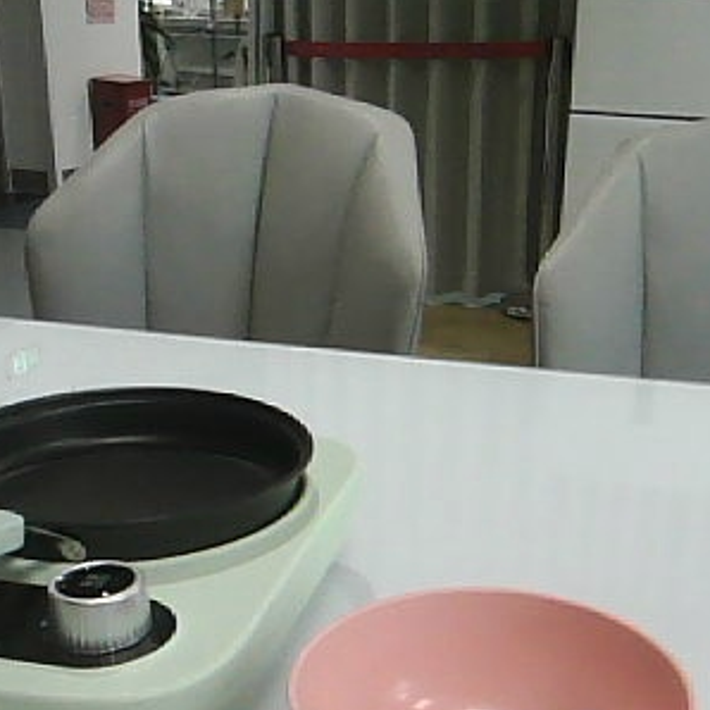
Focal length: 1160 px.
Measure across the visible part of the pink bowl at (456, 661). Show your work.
True size ≈ 13.1 cm
Edges: (289, 684), (692, 693)
Apparent size = √((692 − 289)² + (693 − 684)²) = 403 px
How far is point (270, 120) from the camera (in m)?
1.400
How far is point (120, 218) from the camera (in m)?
1.374
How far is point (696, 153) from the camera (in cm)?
129.4
